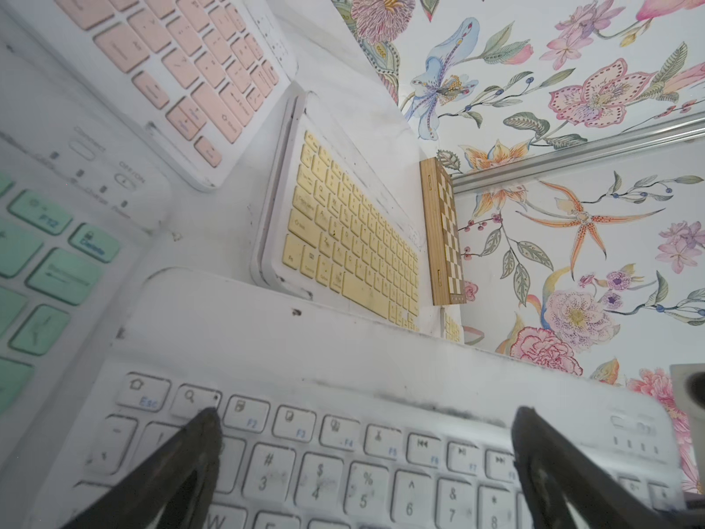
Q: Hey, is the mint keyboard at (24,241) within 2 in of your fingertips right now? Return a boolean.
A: false
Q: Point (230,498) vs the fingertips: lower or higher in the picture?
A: lower
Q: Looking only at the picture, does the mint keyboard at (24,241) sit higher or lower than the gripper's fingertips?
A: higher
